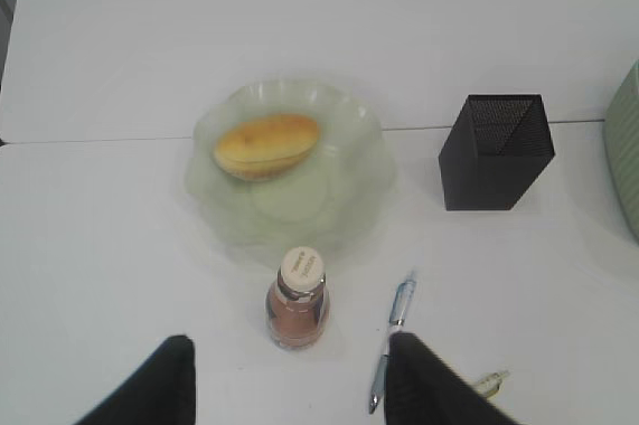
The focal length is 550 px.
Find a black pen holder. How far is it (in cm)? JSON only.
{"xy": [490, 160], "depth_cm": 51.2}
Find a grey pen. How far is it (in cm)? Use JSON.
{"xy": [406, 289], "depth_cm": 55.8}
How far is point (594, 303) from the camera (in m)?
0.560
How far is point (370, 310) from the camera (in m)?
0.556
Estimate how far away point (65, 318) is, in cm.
55.4
